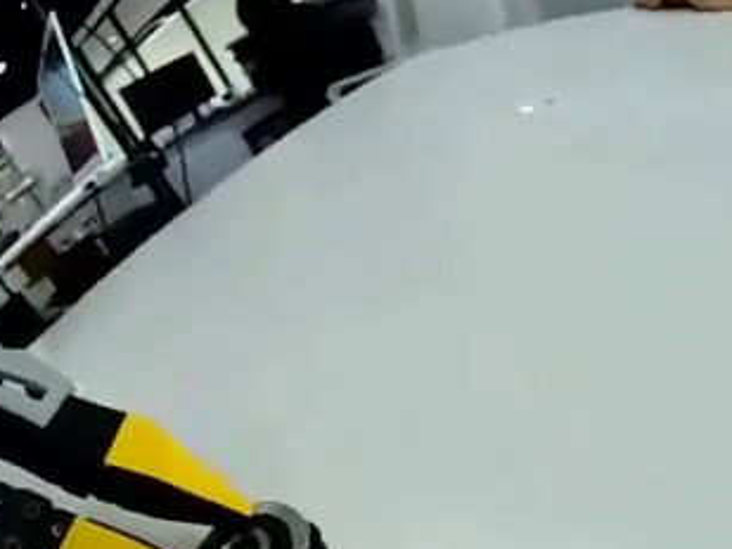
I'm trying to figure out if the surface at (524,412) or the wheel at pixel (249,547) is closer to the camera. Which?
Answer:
wheel at pixel (249,547)
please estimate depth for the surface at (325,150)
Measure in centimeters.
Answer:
60
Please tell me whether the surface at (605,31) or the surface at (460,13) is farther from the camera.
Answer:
surface at (460,13)
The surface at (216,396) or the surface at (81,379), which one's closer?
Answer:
surface at (216,396)
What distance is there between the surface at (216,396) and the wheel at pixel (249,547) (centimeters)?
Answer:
12
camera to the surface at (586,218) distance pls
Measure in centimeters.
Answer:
24
